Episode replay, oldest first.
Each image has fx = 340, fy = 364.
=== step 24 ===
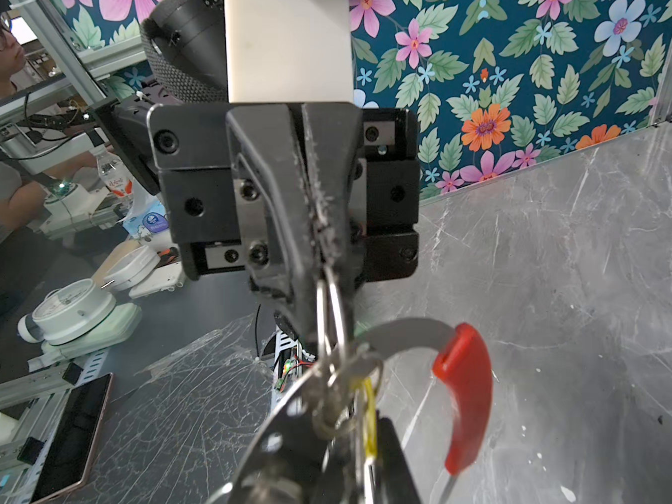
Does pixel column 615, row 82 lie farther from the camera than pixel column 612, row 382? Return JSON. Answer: {"answer": true}
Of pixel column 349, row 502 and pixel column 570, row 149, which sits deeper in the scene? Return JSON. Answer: {"answer": "pixel column 570, row 149"}
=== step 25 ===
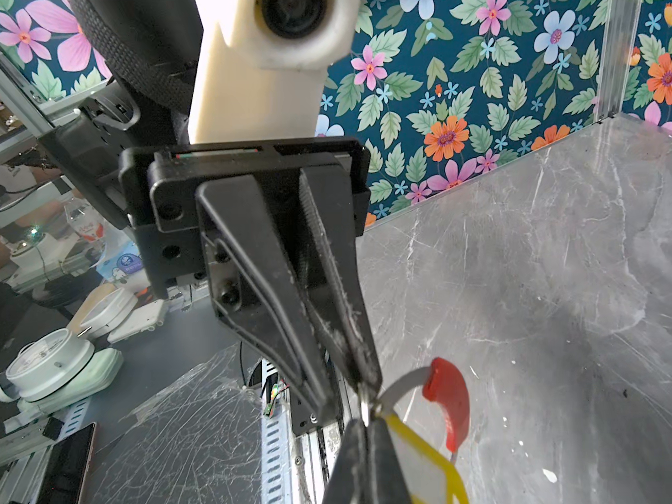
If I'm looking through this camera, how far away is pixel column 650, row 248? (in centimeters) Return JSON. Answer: {"answer_cm": 44.7}
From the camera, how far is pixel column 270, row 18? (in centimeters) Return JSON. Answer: {"answer_cm": 8.8}
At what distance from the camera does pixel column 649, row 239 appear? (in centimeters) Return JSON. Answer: {"answer_cm": 45.7}
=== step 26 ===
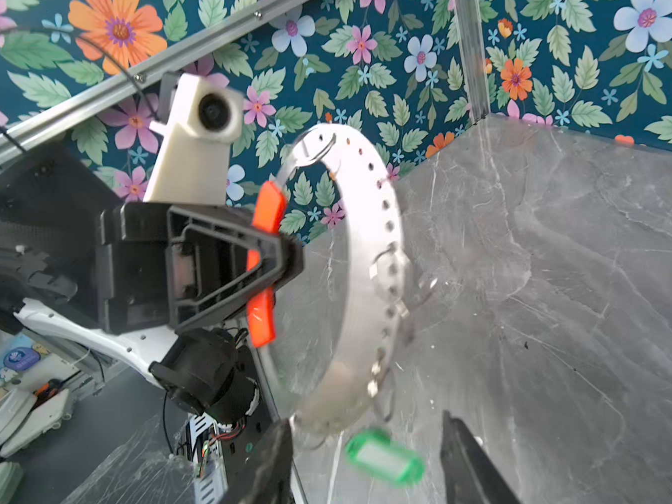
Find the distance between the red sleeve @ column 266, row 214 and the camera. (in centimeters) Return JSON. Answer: {"answer_cm": 17.4}
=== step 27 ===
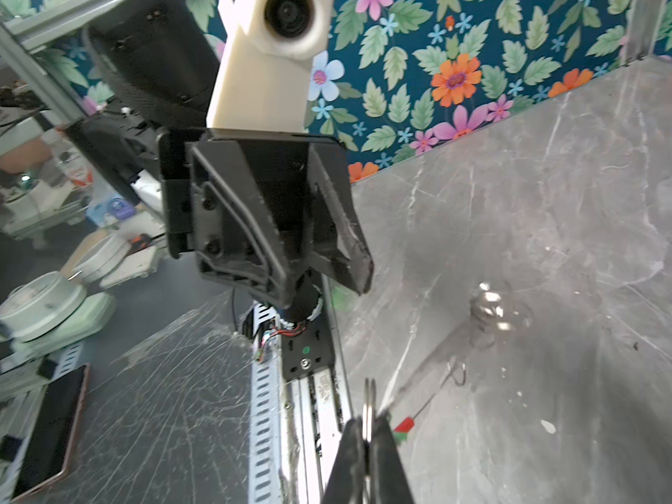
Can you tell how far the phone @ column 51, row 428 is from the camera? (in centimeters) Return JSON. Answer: {"answer_cm": 53.4}
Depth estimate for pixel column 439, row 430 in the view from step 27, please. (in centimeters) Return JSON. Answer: {"answer_cm": 34.9}
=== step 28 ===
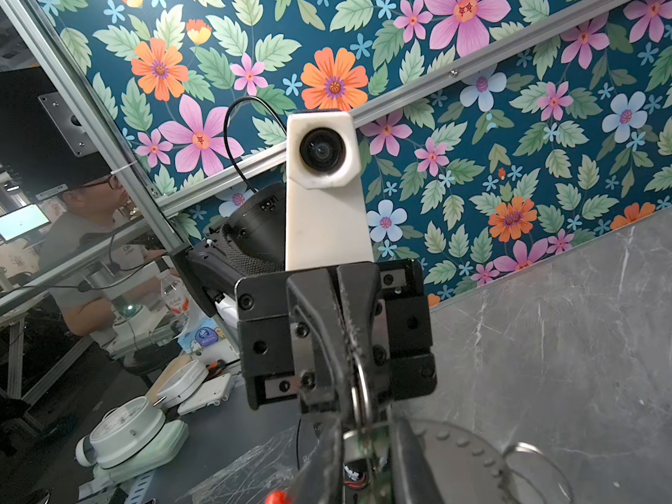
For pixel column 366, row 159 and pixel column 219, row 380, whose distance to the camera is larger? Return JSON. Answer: {"answer": "pixel column 219, row 380"}
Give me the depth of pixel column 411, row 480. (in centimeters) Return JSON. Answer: {"answer_cm": 6.6}
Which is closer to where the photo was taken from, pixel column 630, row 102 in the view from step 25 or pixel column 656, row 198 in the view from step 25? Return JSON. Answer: {"answer": "pixel column 656, row 198 in the view from step 25"}
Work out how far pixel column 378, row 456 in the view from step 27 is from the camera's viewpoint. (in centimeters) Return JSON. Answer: {"answer_cm": 7.7}
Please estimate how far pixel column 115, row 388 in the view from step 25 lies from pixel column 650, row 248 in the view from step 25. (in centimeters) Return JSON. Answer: {"answer_cm": 90.2}
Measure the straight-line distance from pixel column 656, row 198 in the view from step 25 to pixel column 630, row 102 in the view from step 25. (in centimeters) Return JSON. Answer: {"answer_cm": 30.6}
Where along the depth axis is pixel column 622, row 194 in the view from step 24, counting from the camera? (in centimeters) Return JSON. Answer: {"answer_cm": 52.5}
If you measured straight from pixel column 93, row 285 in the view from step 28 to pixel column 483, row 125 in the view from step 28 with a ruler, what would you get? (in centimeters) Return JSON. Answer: {"answer_cm": 85.4}
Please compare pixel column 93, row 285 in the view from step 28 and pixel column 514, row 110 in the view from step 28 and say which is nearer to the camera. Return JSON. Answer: {"answer": "pixel column 514, row 110 in the view from step 28"}
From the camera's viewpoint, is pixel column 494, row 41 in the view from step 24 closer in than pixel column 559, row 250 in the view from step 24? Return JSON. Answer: {"answer": false}
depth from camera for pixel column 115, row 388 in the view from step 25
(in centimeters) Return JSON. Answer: {"answer_cm": 65.1}
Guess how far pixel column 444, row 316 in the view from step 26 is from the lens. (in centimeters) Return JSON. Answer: {"answer_cm": 47.2}
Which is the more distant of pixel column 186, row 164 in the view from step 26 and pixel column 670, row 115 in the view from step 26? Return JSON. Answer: {"answer": "pixel column 670, row 115 in the view from step 26"}
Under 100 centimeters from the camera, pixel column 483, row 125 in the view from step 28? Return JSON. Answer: {"answer": true}
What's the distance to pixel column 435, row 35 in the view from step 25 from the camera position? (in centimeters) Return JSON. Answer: {"answer_cm": 59.7}
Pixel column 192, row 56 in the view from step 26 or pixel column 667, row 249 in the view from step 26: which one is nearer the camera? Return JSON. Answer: {"answer": "pixel column 667, row 249 in the view from step 26"}
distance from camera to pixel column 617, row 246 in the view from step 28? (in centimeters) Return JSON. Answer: {"answer_cm": 58.7}
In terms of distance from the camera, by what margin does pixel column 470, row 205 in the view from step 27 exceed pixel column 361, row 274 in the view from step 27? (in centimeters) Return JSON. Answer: {"answer_cm": 38.6}
